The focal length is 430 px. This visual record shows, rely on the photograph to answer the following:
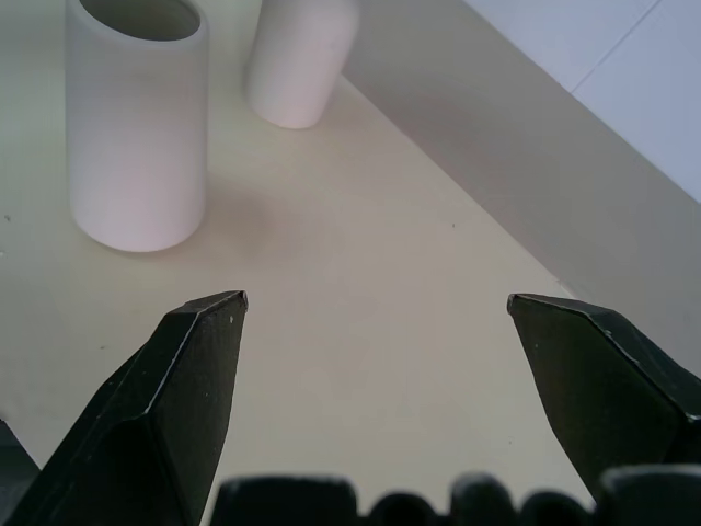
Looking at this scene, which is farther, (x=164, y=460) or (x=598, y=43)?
(x=598, y=43)

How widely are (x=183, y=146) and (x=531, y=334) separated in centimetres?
19.8

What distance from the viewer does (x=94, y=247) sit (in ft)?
0.89

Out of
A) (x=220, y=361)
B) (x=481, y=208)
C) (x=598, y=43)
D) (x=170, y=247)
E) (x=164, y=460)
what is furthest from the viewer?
(x=598, y=43)

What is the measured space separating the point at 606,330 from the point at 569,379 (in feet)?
0.05

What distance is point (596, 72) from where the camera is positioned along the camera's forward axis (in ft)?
2.06

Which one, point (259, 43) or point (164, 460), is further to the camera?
point (259, 43)

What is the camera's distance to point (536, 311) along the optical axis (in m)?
0.09

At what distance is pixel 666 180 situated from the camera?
0.63 meters

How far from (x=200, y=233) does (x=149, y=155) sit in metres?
0.10

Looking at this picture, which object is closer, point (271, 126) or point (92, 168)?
point (92, 168)

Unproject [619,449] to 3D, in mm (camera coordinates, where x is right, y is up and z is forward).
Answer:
(44, -30, 68)

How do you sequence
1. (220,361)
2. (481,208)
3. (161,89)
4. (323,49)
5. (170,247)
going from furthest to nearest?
(481,208), (323,49), (170,247), (161,89), (220,361)

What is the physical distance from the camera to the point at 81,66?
0.607 ft

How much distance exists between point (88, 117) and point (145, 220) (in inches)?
2.50

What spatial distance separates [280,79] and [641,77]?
536mm

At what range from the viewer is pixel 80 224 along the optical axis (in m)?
0.25

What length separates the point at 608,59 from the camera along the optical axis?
0.61m

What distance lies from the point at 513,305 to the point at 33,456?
0.23m

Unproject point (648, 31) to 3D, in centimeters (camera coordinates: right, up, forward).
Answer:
(40.5, 30.9, 57.0)

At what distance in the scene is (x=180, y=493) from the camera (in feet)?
0.21

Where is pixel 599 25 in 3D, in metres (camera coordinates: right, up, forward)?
(0.358, 0.333, 0.600)

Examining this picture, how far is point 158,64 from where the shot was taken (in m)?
0.18
